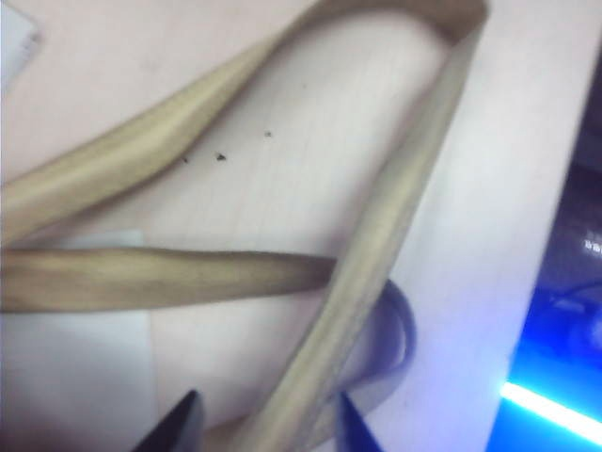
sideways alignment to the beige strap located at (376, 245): right 35 mm
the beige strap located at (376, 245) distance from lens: 164 mm
